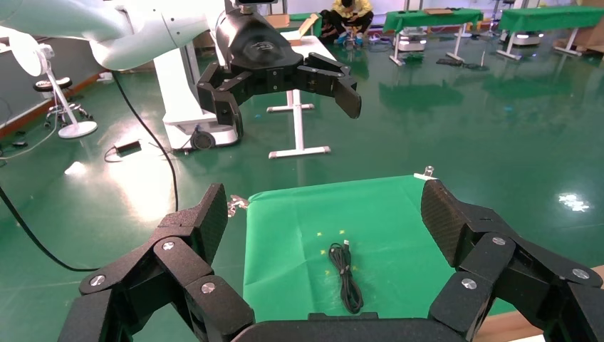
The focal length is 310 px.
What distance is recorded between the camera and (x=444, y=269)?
754mm

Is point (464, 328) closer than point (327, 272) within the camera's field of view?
Yes

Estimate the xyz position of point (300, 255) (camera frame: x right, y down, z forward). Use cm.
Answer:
(-0.8, 21.1, 81.2)

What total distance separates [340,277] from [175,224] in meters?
0.687

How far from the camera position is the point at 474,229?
0.353ft

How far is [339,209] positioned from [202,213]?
85.8cm

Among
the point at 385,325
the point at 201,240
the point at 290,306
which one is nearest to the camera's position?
the point at 385,325

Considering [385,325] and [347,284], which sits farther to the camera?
[347,284]

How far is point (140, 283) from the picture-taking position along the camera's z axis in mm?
91

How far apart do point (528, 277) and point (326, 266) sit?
71.2 centimetres

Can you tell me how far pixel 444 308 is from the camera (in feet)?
0.239

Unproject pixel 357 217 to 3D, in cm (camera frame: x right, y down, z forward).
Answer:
(16.0, 12.9, 92.7)

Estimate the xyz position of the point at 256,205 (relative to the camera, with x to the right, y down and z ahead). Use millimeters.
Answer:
(-153, 99, 989)

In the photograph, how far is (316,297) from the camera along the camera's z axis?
0.703 m

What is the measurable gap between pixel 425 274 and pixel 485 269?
732 mm

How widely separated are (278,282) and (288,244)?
0.126 meters

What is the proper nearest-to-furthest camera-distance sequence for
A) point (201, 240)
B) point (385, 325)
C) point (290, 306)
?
point (385, 325), point (201, 240), point (290, 306)

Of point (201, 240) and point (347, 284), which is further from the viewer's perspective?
point (347, 284)

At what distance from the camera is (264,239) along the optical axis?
86.7 centimetres

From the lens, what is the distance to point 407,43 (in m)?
3.429

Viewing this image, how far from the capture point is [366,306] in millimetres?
677

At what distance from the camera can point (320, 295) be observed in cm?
70.7
